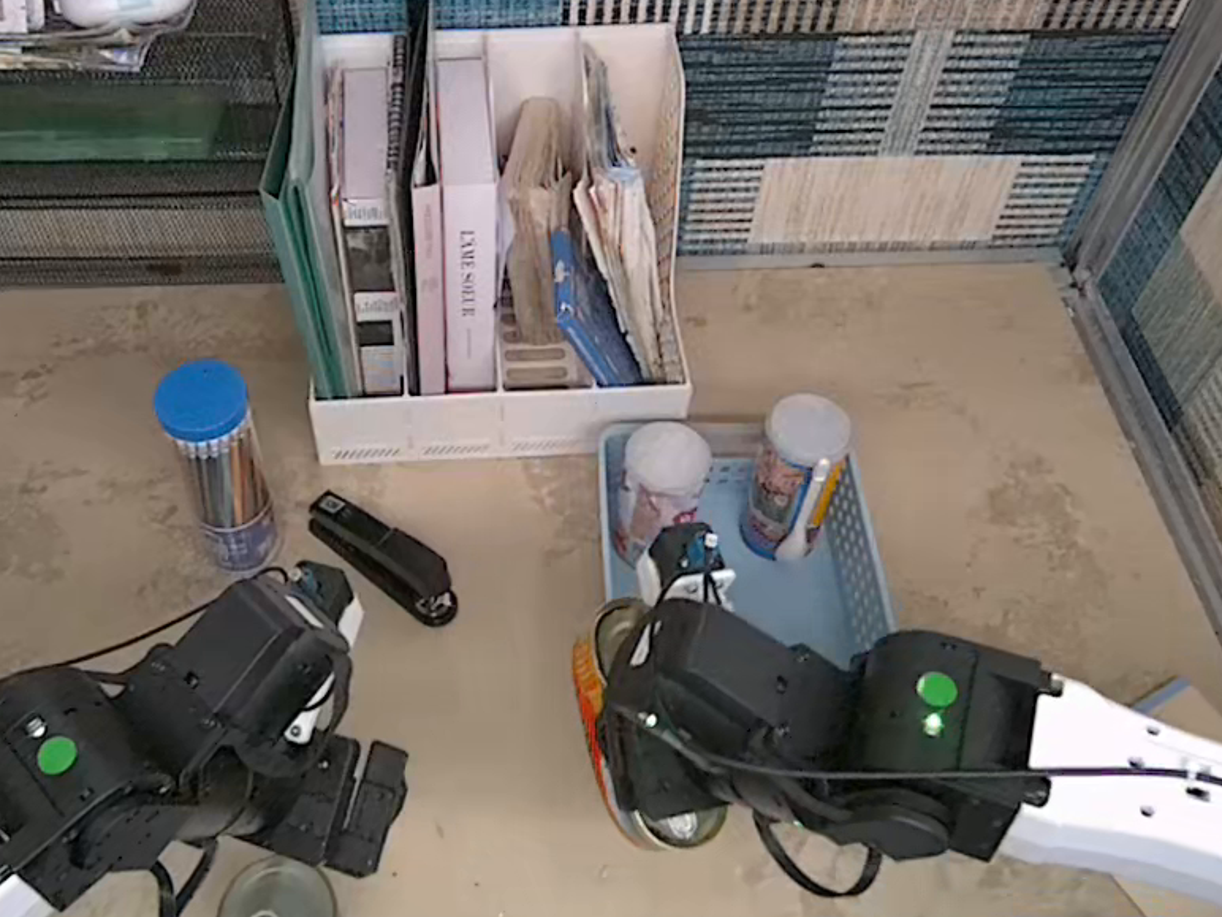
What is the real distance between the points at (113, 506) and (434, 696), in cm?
33.1
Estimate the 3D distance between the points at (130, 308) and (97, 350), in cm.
6.1
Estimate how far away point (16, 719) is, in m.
0.482
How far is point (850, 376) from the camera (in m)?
1.146
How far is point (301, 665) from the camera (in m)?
0.542
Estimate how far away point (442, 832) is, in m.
0.875
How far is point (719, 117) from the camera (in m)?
1.150
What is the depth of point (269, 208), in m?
0.853
